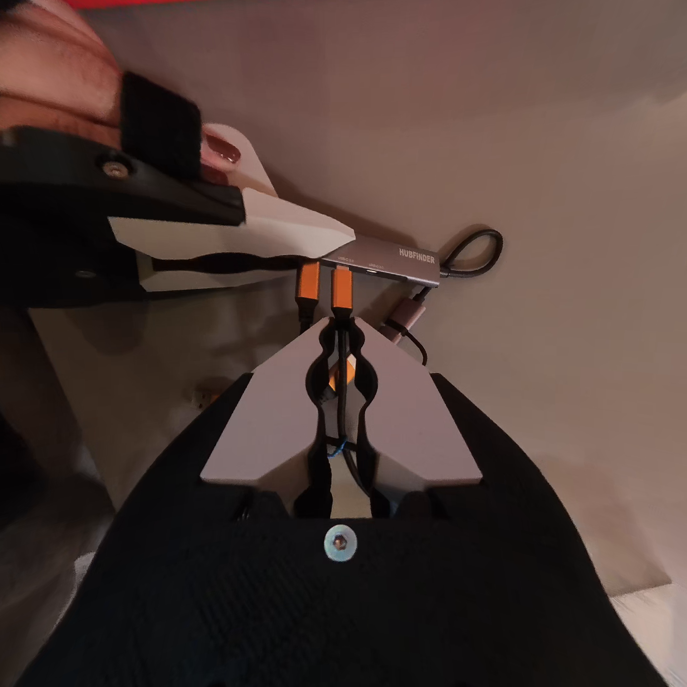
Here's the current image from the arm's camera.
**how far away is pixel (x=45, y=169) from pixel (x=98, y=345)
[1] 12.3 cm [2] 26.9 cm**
1

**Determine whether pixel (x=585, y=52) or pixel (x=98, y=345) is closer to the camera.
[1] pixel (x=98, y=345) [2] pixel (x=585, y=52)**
1

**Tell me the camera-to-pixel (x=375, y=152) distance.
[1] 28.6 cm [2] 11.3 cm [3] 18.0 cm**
3

